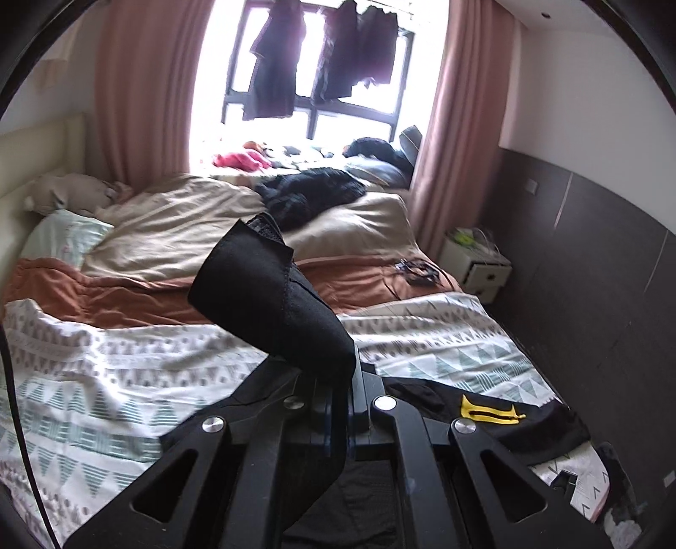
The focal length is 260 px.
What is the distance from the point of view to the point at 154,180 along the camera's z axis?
1.026 m

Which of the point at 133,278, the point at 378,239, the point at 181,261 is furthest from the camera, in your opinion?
the point at 378,239

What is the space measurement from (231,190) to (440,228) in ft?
3.786

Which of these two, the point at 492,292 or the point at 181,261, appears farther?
the point at 492,292

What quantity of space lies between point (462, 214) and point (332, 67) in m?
1.266

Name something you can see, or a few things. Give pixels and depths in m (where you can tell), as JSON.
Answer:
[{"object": "rust-orange blanket", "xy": [101, 295]}, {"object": "white bedside table", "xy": [478, 262], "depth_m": 1.312}, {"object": "beige duvet", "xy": [177, 229], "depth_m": 0.825}]

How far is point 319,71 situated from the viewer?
131.6 cm

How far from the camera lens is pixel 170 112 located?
865 mm

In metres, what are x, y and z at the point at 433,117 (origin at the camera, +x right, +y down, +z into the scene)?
(0.542, -0.938, 1.161)

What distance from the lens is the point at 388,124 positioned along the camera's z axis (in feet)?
6.370

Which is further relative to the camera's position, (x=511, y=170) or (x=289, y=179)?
(x=511, y=170)

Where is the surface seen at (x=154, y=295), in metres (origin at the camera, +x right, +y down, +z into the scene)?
(-0.486, 0.026, 0.576)

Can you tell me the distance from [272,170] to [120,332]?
3.767 feet

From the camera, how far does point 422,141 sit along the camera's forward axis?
1.277m

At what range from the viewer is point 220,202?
100.3 cm

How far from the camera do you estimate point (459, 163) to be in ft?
4.038

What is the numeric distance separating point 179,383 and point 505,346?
869 mm

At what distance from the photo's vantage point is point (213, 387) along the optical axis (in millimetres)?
451
